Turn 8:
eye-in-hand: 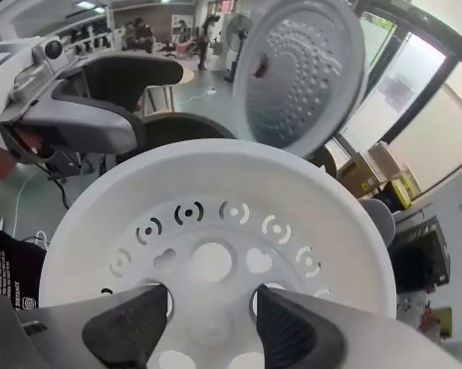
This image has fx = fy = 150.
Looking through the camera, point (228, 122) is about 8.1 feet away.
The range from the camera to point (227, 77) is 13.0 feet.
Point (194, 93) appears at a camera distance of 9.8 feet.
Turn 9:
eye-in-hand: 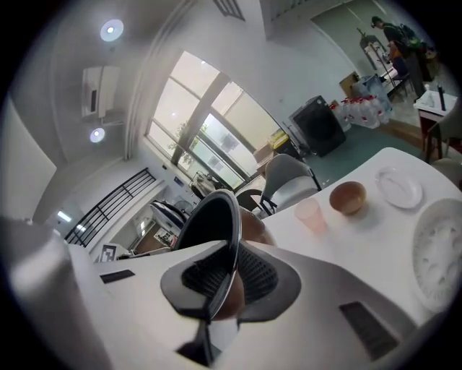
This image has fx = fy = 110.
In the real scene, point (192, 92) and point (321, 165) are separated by 13.2 feet, point to point.
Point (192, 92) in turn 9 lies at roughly 8.9 feet from the camera.
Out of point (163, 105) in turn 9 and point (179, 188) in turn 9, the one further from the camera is point (179, 188) in turn 9.
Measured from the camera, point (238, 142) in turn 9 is 10.9 feet away.
